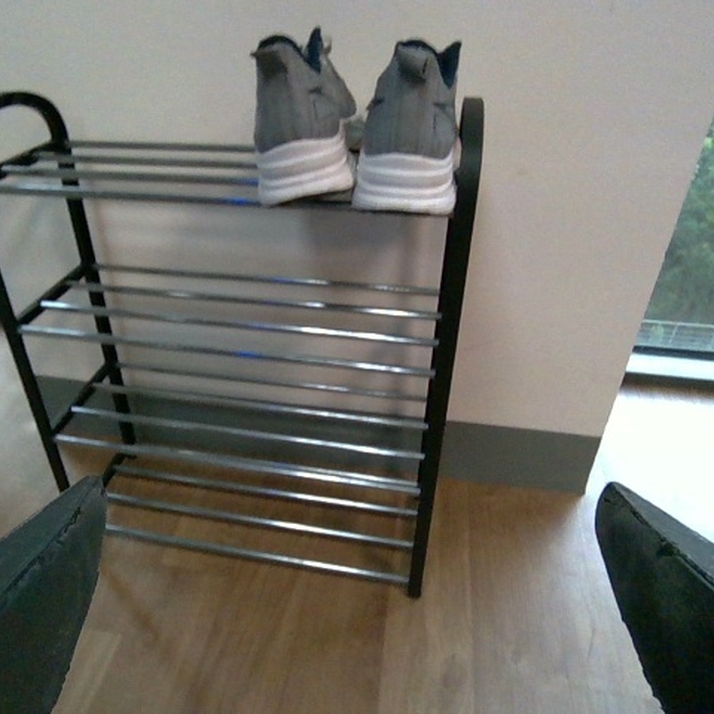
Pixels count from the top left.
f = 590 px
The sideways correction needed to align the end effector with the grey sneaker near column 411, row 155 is 0.072 m to the right.
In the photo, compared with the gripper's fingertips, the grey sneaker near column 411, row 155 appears higher.
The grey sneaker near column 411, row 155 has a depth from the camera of 0.448 m.
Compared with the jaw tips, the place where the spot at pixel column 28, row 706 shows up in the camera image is lower.
